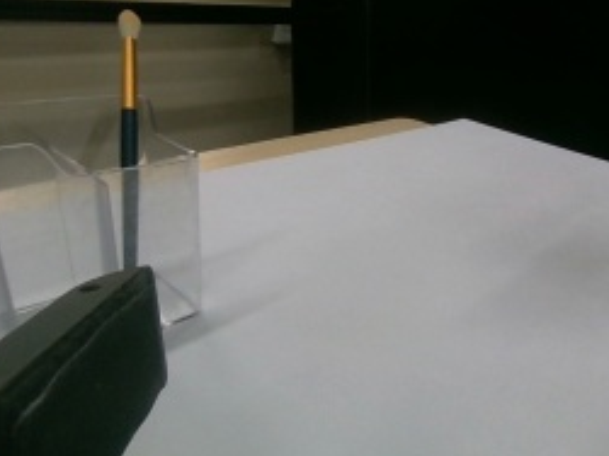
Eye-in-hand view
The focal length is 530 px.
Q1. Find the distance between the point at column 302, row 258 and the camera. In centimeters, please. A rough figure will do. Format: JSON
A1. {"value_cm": 34}

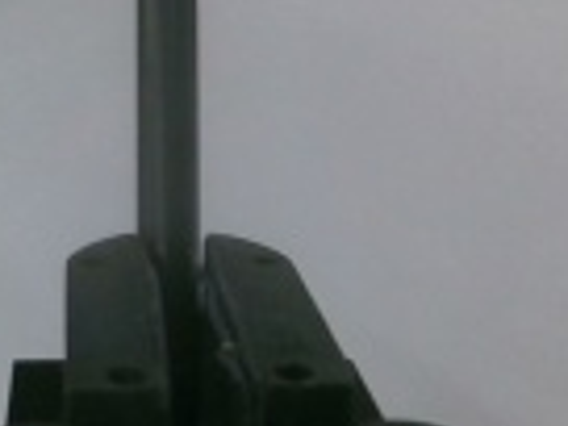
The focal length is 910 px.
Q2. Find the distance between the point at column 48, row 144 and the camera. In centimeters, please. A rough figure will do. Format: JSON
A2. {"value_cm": 28}

